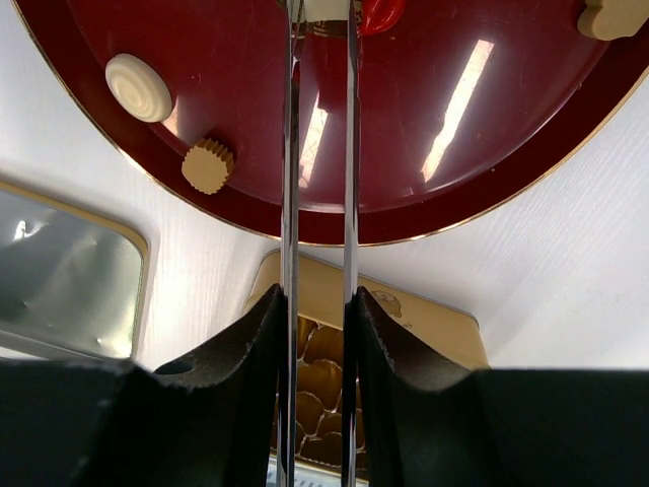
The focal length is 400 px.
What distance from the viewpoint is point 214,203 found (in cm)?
24.5

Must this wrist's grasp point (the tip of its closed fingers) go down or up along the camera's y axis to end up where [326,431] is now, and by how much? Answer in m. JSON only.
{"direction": "down", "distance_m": 0.141}

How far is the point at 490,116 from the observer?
21.7 cm

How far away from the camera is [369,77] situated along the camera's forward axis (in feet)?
0.69

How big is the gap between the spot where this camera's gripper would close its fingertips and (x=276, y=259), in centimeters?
13.4

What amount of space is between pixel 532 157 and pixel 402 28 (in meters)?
0.10

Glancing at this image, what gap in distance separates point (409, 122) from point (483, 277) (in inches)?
5.16

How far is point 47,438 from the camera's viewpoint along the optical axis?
30mm

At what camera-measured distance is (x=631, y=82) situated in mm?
181

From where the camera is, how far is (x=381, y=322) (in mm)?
103

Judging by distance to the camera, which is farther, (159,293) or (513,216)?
(159,293)

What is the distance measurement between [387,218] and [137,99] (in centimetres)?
16.0

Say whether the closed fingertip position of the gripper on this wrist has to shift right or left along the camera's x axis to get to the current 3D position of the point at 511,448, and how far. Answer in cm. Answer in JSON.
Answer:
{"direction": "right", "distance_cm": 1.7}

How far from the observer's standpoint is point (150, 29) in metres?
0.21

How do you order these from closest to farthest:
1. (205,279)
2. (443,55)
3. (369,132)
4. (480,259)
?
1. (443,55)
2. (369,132)
3. (480,259)
4. (205,279)

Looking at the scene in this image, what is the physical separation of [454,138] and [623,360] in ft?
0.83

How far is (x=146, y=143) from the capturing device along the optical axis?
23.2 cm

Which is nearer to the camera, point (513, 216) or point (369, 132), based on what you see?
point (369, 132)

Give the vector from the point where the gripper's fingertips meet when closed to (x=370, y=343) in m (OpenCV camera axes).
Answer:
(0.013, 0.004, -0.061)

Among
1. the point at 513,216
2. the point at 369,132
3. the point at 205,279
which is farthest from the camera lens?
the point at 205,279

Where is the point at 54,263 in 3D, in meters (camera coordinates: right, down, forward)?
(-0.214, 0.016, 0.309)

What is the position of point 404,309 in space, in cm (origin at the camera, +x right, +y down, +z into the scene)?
(5.6, 4.8, 28.3)

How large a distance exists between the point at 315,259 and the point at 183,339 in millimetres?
158

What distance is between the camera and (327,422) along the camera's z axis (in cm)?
33.0

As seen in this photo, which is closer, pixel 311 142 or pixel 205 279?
pixel 311 142

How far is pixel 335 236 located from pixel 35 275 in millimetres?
252

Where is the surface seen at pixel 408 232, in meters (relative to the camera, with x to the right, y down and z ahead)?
(0.050, -0.006, 0.241)
